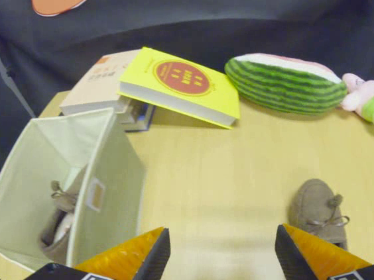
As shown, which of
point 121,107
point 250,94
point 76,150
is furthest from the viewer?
point 250,94

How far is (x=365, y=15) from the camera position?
389 mm

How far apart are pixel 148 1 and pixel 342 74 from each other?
73.0cm

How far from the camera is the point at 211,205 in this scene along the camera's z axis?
0.337 meters

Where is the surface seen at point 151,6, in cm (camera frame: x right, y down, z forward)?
(-12.9, -47.0, 52.4)

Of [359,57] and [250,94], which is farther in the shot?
[359,57]

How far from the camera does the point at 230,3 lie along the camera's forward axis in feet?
1.613

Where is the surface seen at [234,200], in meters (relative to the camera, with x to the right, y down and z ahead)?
(0.077, 0.116, 0.338)

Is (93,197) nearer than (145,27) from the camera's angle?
Yes

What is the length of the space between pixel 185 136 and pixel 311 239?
14.82 inches

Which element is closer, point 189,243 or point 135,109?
point 189,243

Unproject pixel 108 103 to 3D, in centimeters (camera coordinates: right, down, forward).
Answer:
(-16.3, -8.4, 41.3)

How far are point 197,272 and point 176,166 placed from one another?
22.7 cm

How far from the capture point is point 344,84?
378mm

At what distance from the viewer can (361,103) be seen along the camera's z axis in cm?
37.4

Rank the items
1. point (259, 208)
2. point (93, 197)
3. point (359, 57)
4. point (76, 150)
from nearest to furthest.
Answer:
point (93, 197) < point (259, 208) < point (76, 150) < point (359, 57)

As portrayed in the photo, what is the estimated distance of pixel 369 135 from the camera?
0.372m

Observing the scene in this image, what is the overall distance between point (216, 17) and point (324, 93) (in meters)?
0.406

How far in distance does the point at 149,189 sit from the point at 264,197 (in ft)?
0.675

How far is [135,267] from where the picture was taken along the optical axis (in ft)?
0.297

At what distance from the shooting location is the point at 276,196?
328 mm

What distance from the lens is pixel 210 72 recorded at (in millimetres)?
516

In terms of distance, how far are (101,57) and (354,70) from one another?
935mm
